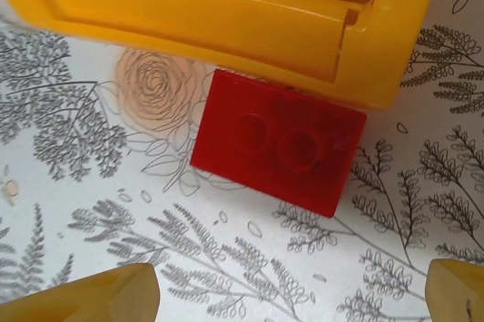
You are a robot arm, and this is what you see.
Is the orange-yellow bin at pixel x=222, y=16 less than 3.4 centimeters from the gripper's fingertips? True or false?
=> false
